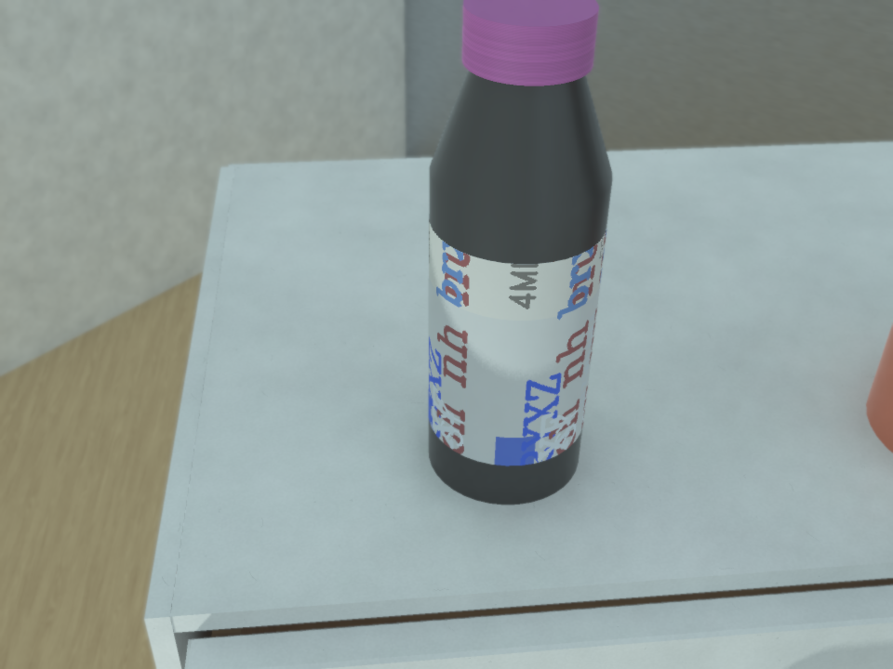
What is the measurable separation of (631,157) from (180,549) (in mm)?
286

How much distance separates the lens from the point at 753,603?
0.266 metres

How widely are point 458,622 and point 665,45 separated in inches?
117.28

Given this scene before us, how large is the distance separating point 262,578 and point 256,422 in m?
0.062

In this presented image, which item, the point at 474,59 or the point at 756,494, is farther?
the point at 756,494

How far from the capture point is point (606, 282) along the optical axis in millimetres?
377

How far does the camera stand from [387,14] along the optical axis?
3.542 metres

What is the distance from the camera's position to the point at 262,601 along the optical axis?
0.832 ft

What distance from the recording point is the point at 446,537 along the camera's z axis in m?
0.272

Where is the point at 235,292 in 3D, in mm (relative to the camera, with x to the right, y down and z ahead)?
(-77, -15, 368)

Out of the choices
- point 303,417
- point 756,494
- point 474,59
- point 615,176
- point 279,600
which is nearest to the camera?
point 474,59

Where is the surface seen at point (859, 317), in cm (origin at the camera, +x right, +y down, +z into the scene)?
(14.7, -0.6, 36.0)

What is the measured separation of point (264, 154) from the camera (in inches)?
131.23

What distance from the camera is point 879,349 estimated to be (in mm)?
345

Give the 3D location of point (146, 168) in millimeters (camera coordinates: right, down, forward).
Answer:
(-885, -490, 2976)

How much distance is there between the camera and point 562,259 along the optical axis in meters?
0.238

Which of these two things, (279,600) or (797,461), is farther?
(797,461)

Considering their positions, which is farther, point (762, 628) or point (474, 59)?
point (762, 628)

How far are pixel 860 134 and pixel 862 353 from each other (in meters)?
2.668

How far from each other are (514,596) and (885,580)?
23.0 cm

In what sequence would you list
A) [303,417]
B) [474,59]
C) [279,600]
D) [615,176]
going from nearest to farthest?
[474,59] < [279,600] < [303,417] < [615,176]

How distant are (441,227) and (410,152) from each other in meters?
3.730

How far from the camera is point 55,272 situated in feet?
9.395
